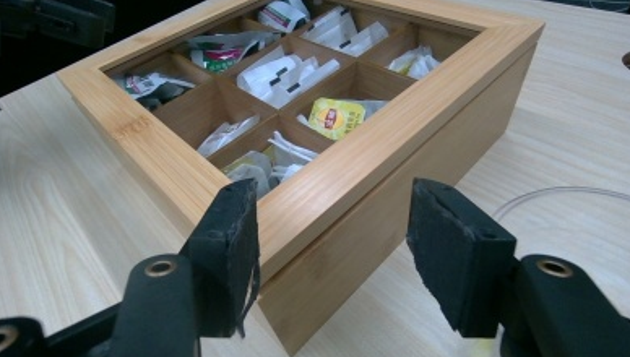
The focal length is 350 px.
Which would the camera see as farther away: the spot at (148, 31) or the spot at (155, 112)? spot at (148, 31)
From this vantage point, how far off is the spot at (207, 34)? Answer in inches. Leave out the unit. 11.6
What distance separates the spot at (471, 129) from the camera? Answer in inches. Leave out the unit. 8.5
How far off is the spot at (595, 218) from the spot at (265, 67)? Answer in inches. Leave out the unit. 9.4
